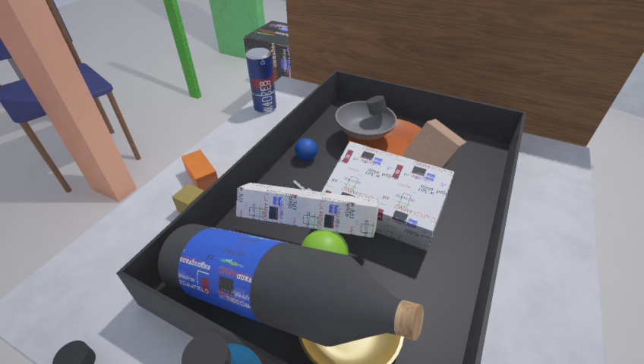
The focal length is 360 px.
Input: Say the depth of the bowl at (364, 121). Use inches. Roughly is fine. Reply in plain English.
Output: Looks like 29 inches.
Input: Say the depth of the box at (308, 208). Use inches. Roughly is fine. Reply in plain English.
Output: Looks like 19 inches.
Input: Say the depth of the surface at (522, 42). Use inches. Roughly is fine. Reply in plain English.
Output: Looks like 28 inches.
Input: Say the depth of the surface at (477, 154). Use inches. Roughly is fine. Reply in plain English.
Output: Looks like 28 inches.
